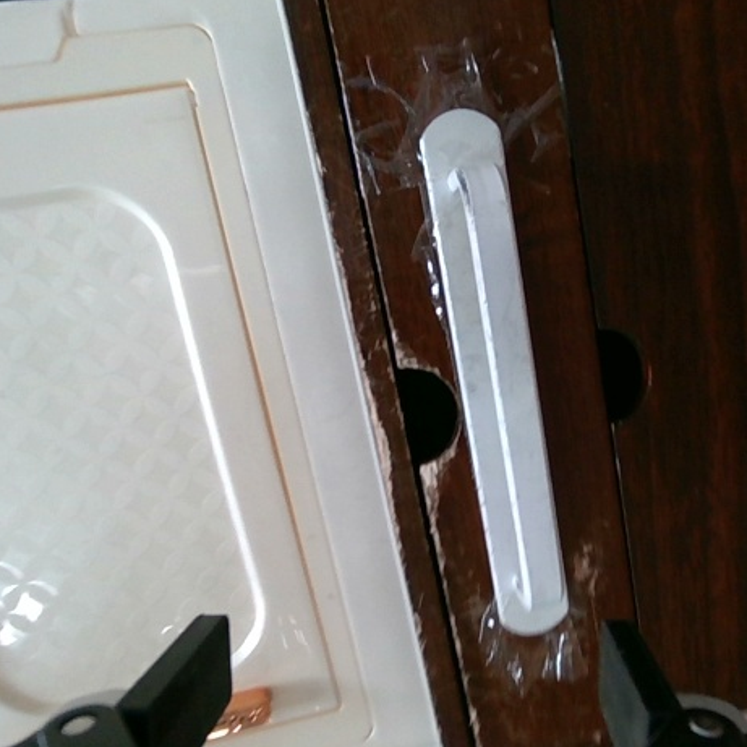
Query: If each half of the frame held a separate inventory, which half's inventory, right or left, would contain the long silvery-white bar handle?
Result: right
Query: Would taping a card over the left half of the image leave the long silvery-white bar handle mostly uncovered?
Result: yes
